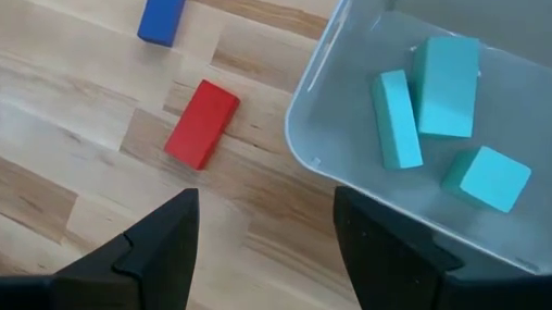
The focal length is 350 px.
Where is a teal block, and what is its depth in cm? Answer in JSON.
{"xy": [398, 134], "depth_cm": 21.5}
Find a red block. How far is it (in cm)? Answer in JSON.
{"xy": [212, 107], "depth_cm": 25.7}
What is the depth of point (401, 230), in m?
0.076
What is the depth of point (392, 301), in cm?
7.3
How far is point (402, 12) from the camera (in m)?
0.250
